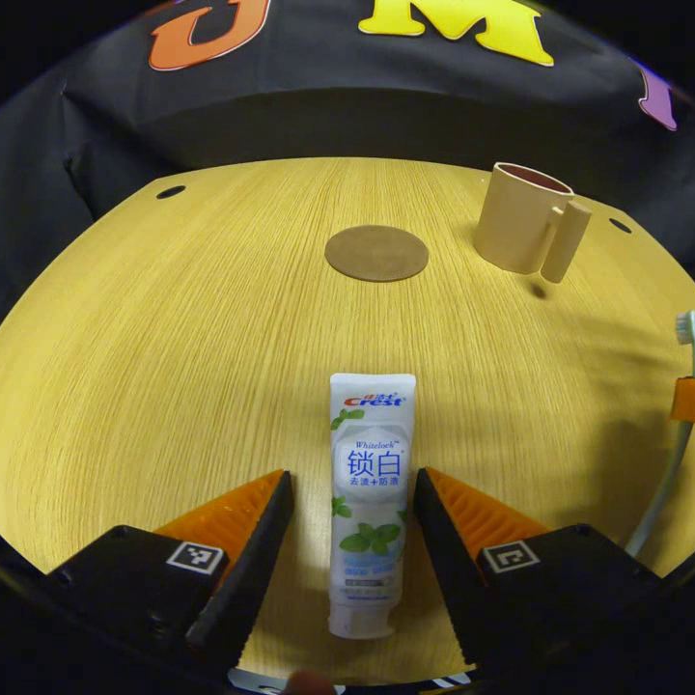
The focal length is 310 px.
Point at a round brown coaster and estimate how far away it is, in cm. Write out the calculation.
Location: (376, 253)
Endpoints: (324, 253), (429, 253)
Apparent size = 429 − 324 = 105 px
Real size ≈ 8.9 cm
Depth = focal length × real size ÷ apparent size = 310 × 8.9 ÷ 105 = 26.3 cm
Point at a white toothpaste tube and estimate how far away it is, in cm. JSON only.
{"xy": [366, 493], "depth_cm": 11.3}
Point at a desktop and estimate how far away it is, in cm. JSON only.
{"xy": [177, 337], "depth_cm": 18.3}
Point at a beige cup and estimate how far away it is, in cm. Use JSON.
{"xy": [527, 230], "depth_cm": 20.4}
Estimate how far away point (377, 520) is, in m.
0.107
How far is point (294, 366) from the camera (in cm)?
17.4
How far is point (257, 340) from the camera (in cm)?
18.4
